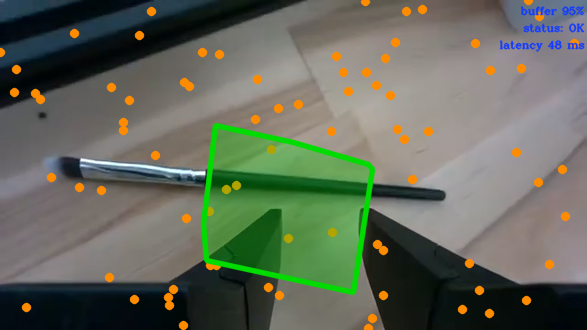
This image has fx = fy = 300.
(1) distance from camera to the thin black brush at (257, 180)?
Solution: 0.113 m
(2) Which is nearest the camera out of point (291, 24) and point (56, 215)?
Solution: point (56, 215)
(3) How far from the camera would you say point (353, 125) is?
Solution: 0.130 m
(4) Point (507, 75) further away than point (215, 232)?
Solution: yes
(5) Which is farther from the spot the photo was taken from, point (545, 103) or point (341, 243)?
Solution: point (545, 103)
